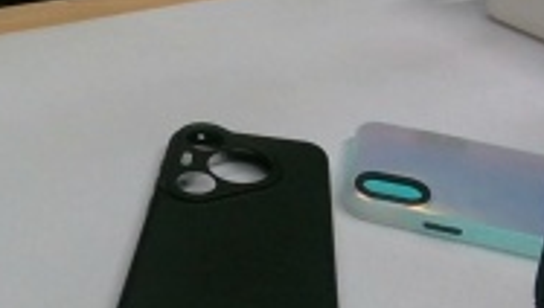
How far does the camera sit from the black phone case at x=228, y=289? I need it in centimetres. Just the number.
22.8

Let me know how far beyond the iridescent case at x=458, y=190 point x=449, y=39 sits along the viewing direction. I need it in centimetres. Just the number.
17.8

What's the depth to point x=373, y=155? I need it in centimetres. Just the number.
32.0

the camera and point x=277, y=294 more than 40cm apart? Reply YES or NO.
NO

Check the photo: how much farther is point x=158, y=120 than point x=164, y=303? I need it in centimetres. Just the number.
12.2

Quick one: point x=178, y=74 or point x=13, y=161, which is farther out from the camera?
point x=178, y=74

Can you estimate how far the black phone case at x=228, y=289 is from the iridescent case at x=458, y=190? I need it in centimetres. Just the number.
13.0

